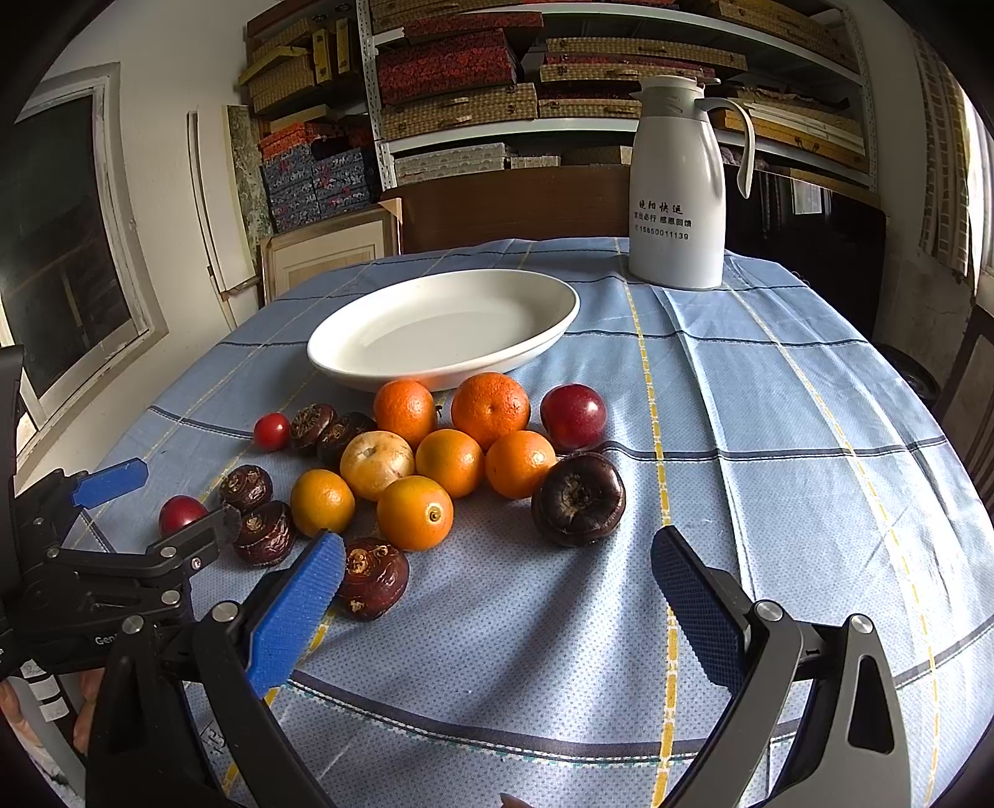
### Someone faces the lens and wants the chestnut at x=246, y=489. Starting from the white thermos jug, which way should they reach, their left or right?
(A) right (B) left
(A)

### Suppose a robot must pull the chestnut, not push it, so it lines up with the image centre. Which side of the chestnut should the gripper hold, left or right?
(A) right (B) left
(A)

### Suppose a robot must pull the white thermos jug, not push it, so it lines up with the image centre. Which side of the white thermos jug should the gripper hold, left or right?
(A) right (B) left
(B)

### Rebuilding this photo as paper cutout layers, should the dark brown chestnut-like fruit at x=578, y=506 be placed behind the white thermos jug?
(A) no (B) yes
(A)

